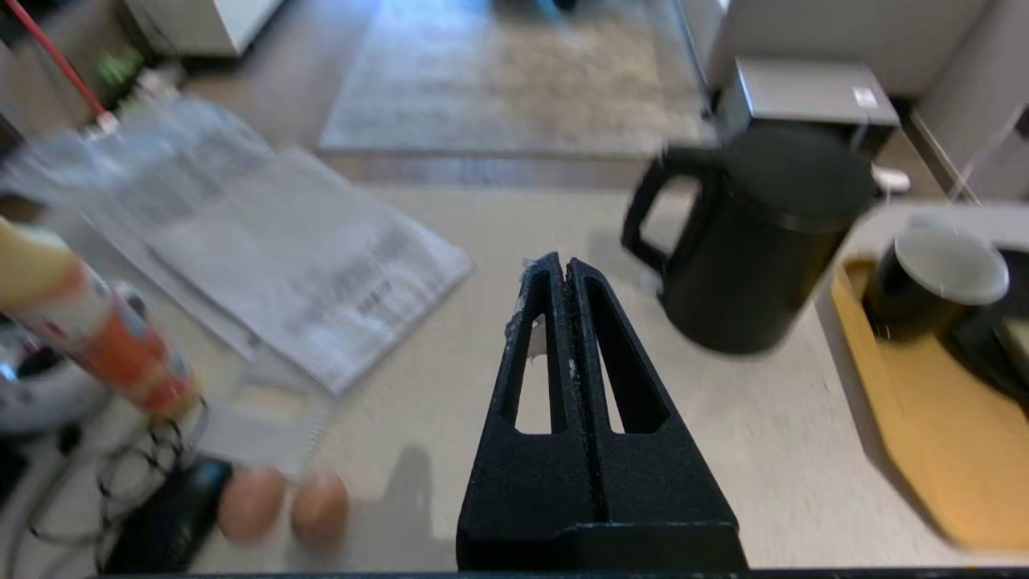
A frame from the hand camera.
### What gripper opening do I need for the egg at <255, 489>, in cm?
4.7 cm, roughly.

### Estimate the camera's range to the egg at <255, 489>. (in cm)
41.2 cm or so.

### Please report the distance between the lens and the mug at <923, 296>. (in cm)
I'd say 46.3 cm.

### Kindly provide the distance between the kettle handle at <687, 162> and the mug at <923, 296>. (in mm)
My estimate is 256 mm.

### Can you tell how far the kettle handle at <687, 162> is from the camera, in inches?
Approximately 16.8 in.

